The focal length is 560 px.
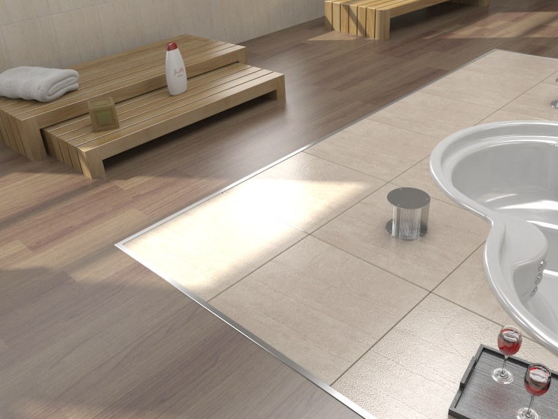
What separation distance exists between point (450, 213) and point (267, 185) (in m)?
0.76

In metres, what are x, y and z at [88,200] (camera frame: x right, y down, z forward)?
(-0.81, -0.04, 2.36)

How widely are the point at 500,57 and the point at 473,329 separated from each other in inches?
104

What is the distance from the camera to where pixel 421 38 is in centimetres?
417

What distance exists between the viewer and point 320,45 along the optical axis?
13.7 feet

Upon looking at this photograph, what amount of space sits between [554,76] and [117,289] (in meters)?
2.82

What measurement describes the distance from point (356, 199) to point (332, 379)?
0.93 m

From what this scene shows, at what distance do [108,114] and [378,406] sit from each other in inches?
73.3

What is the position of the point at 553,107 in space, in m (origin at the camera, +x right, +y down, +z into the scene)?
(1.43, -0.53, 2.91)

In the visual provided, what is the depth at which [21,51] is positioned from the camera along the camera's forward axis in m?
3.21

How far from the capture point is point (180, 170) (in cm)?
254

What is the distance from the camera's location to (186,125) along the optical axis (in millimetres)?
2813

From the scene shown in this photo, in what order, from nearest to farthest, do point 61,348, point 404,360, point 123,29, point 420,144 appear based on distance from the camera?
point 404,360, point 61,348, point 420,144, point 123,29

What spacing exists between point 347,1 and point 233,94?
1957 mm

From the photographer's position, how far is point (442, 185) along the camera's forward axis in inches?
88.9

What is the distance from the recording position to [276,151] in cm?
266

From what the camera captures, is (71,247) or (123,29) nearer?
(71,247)

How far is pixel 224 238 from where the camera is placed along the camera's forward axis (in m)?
2.06

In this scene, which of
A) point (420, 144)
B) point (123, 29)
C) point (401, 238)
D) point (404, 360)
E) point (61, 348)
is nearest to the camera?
point (404, 360)

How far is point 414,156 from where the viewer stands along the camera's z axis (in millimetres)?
2528

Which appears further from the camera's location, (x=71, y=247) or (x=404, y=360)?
(x=71, y=247)

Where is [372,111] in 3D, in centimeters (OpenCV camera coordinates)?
(50, -53, 301)

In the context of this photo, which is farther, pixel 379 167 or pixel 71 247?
pixel 379 167
